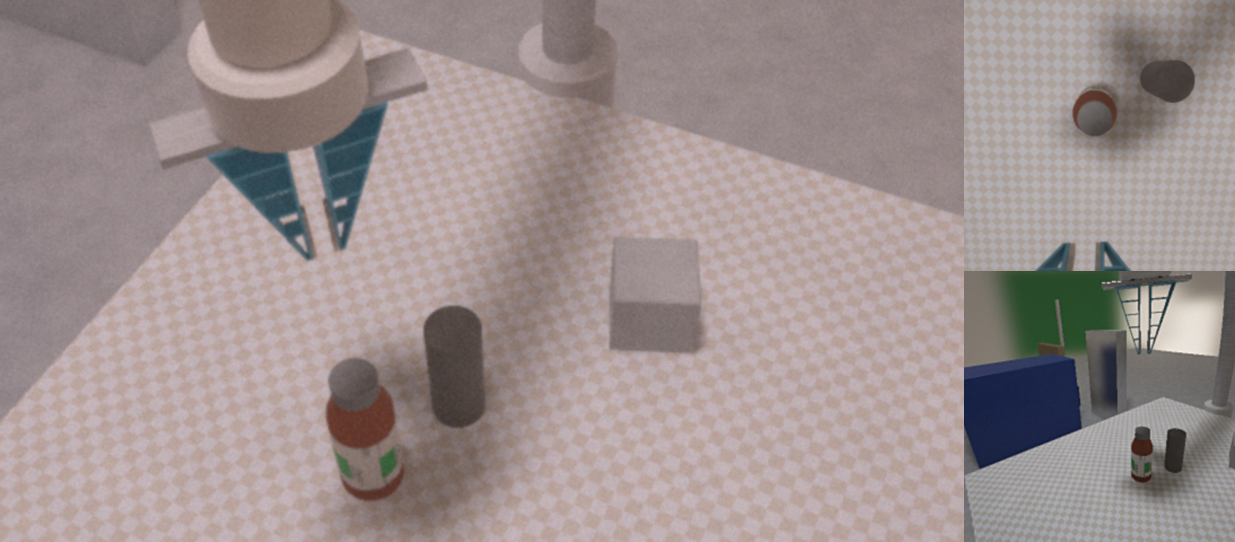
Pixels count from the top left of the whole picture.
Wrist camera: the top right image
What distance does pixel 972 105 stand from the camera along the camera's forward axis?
388mm

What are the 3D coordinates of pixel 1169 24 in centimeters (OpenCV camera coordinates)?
(7.8, -12.5, 37.3)

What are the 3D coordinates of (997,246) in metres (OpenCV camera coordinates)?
(-0.138, 0.149, 0.428)

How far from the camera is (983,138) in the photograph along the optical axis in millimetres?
397

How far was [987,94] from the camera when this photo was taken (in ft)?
1.267

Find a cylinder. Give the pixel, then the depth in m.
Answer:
[1168, 80], 0.297 m

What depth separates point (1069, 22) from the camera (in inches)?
14.61

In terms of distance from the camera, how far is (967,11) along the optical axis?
368 mm

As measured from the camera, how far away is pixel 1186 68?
0.295 m

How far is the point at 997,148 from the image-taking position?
0.400 m

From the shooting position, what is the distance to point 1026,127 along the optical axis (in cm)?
39.5

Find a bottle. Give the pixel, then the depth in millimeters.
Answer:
(1095,112), 278 millimeters
